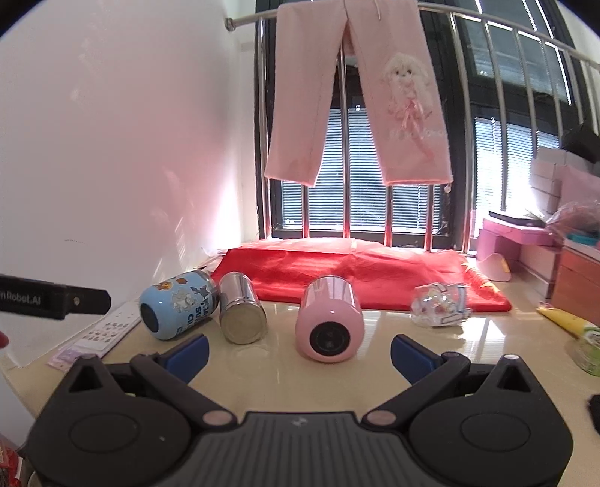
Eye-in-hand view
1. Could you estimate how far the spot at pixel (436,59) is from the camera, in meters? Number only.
0.666
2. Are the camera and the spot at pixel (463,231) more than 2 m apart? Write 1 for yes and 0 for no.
0
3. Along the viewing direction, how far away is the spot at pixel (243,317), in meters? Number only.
0.364
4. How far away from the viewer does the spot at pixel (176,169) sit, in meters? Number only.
0.628
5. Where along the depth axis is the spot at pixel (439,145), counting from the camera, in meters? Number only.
0.625
